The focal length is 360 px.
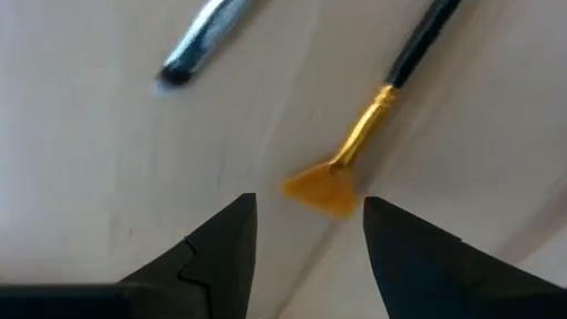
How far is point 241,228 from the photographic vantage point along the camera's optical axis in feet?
0.272

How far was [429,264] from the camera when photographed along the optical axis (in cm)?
7.0

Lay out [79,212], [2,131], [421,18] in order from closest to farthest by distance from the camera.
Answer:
[421,18]
[2,131]
[79,212]

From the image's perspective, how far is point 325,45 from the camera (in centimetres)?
8.7

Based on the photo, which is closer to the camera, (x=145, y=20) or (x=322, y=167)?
(x=145, y=20)

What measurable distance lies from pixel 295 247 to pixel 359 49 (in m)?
0.077

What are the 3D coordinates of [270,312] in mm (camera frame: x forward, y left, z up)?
(165, 6, -69)

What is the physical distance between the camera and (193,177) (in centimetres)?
11.6

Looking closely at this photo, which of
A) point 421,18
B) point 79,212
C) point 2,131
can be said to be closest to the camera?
point 421,18

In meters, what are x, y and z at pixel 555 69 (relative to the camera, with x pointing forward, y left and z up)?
(0.089, -0.067, 0.022)

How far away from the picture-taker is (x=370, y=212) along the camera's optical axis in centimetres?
10.1

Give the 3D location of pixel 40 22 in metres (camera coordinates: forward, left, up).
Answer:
(0.086, 0.060, 0.034)

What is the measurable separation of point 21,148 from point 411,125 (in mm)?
119

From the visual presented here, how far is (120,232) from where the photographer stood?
13.4 cm

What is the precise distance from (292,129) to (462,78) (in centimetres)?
4.6

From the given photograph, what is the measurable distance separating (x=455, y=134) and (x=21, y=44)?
0.118 metres

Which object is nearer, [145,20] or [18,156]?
[145,20]

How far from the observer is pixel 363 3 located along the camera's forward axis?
81mm

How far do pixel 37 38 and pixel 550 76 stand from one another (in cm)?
13.0

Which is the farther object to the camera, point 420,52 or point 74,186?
point 74,186

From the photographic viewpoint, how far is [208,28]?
84mm

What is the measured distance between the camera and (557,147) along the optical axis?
0.103 metres

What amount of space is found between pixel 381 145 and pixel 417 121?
0.47 inches
